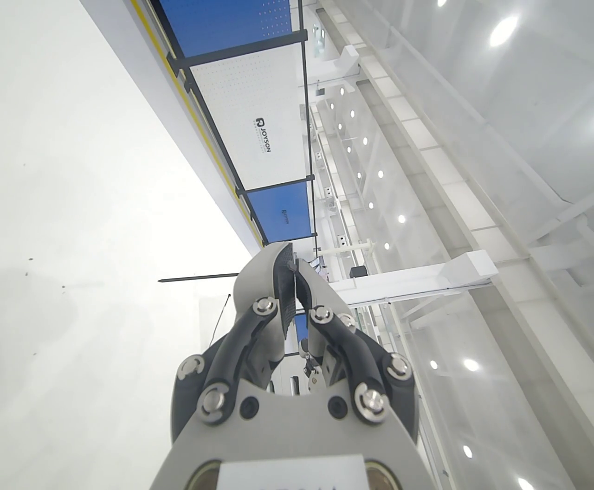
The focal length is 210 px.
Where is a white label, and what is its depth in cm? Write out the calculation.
Pixel: (332, 472)
Edges: (219, 472), (365, 472)
Span in pixels = 365 - 219 = 146 px
True span: about 3.2 cm
Depth = focal length * true span / span in pixels = 210 * 3.2 / 146 = 4.6 cm
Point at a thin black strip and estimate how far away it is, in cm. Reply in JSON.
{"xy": [300, 36], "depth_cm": 161.6}
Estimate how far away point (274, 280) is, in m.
0.10
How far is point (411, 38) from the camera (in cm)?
372.2
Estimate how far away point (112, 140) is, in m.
0.24
